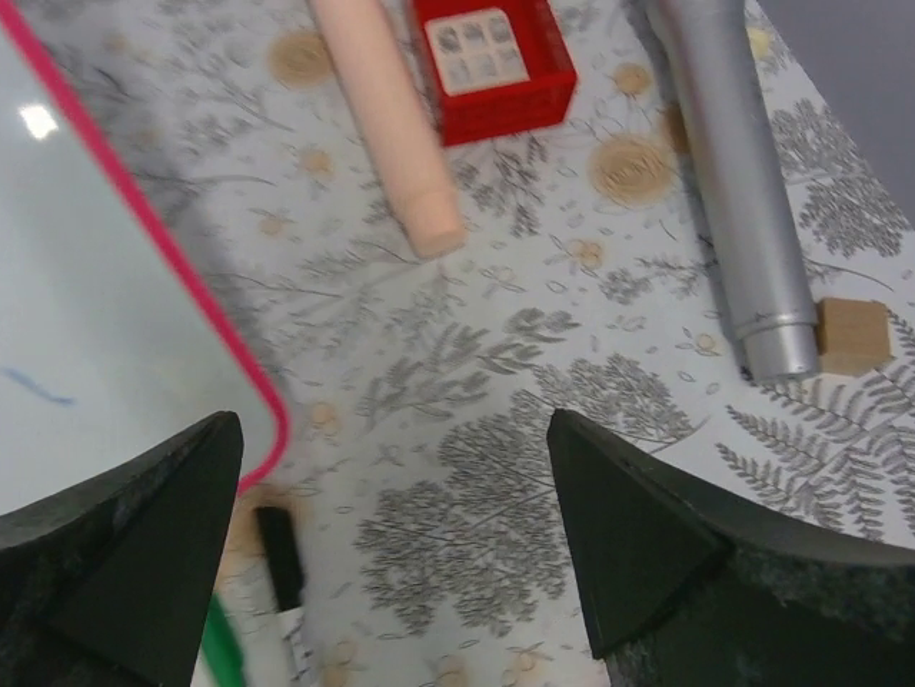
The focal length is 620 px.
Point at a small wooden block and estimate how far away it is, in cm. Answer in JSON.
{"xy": [854, 334], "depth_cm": 25.1}
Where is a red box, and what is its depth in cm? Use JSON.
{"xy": [492, 57], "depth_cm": 32.7}
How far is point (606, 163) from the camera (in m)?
0.31
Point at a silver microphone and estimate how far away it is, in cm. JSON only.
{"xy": [742, 186], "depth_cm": 26.9}
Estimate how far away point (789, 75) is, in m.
0.32
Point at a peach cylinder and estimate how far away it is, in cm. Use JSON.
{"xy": [392, 129], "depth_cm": 28.4}
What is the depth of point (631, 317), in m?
0.28
